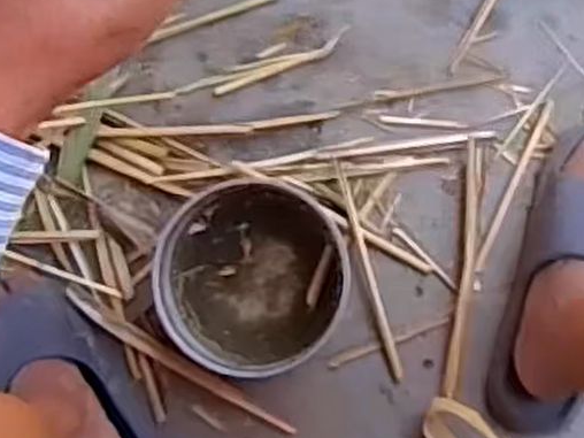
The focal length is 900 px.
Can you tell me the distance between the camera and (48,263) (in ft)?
2.702

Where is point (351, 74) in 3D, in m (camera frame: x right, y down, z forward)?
(0.054, -0.133, 0.821)

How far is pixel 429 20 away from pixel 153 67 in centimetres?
25.8

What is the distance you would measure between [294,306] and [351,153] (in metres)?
0.147

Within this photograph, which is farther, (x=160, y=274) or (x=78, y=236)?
(x=78, y=236)

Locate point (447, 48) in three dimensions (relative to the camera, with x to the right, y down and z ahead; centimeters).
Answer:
(14.3, -15.6, 81.8)

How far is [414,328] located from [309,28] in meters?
0.289

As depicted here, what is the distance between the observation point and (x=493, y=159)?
2.679ft

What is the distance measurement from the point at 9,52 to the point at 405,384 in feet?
2.005

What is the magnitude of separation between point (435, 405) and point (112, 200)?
343mm

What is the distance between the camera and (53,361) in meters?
0.772

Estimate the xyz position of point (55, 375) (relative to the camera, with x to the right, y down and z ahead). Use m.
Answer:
(-0.197, 0.130, 0.764)

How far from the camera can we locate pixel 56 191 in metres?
0.825

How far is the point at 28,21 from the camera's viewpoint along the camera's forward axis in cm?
26.8

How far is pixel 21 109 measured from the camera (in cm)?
27.8

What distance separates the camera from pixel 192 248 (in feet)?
2.642

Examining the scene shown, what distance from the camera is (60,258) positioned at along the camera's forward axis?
827 millimetres

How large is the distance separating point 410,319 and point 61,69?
584 mm

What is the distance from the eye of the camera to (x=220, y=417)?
827 mm
